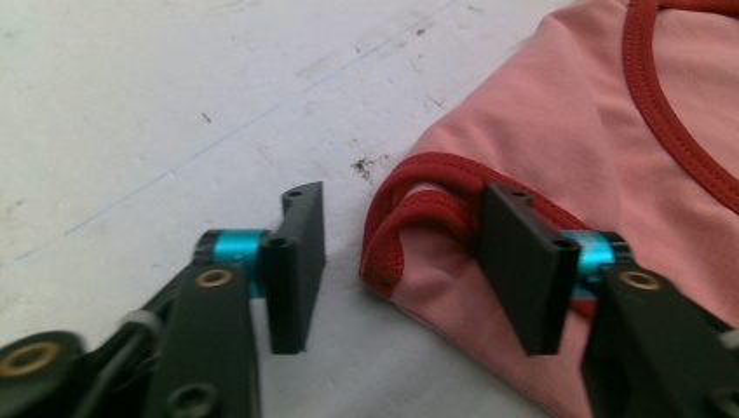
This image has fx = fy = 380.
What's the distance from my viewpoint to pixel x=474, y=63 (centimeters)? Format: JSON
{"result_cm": 15.5}
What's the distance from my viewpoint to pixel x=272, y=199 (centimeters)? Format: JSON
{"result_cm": 11.8}
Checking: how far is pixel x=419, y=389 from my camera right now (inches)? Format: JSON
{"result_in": 3.7}
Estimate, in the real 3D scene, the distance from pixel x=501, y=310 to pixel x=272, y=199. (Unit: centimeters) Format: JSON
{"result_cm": 7.3}
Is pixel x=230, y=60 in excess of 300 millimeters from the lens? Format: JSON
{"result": false}
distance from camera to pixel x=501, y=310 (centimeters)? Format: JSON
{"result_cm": 8.8}
